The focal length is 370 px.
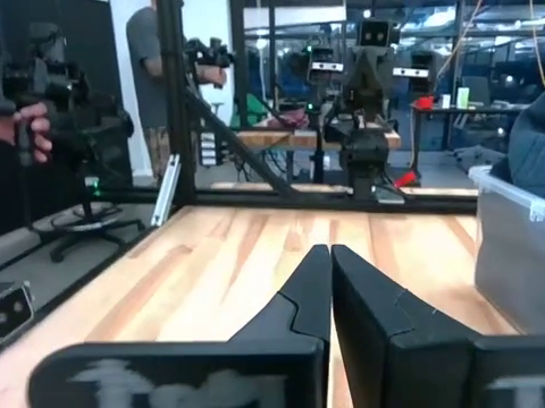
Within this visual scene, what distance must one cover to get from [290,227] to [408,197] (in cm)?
26.2

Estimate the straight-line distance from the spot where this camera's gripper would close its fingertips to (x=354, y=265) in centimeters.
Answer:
2.0

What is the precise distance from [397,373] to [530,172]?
39.2 cm

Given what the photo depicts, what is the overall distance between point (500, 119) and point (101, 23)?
15.289ft

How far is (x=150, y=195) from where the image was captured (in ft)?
2.66

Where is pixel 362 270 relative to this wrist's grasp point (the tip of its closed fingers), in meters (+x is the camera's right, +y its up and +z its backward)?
(0.002, 0.002, 0.023)

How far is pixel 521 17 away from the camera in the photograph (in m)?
4.10

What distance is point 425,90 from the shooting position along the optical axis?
1.691 ft

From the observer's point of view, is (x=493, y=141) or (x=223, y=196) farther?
(x=493, y=141)

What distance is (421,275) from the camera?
1.578ft

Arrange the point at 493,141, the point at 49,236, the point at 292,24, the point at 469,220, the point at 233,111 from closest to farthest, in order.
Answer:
the point at 469,220
the point at 233,111
the point at 49,236
the point at 292,24
the point at 493,141

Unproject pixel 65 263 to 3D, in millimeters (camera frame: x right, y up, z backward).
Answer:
(-1279, -369, -2382)

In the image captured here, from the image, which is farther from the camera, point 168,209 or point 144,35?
point 144,35

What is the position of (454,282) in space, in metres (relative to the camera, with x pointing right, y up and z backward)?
(0.237, -0.102, -0.462)

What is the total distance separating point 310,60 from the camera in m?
0.56

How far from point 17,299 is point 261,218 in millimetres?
403

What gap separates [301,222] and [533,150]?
1.301 ft

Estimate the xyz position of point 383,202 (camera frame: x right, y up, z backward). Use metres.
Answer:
(0.219, 0.004, -0.714)

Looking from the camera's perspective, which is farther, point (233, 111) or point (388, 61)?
point (233, 111)

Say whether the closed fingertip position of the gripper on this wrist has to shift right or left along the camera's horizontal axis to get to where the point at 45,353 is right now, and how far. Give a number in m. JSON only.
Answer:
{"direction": "left", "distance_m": 0.235}

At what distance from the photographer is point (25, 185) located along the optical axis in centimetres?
284.9

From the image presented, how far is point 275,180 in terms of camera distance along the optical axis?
2.410 feet

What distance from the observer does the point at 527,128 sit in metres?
0.38

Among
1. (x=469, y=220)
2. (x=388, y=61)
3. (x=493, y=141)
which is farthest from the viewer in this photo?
(x=493, y=141)

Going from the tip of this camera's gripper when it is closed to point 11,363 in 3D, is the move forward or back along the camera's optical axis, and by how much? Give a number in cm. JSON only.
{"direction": "forward", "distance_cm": 25.1}

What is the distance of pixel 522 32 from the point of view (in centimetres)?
413.6

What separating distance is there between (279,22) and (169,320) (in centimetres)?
373.5
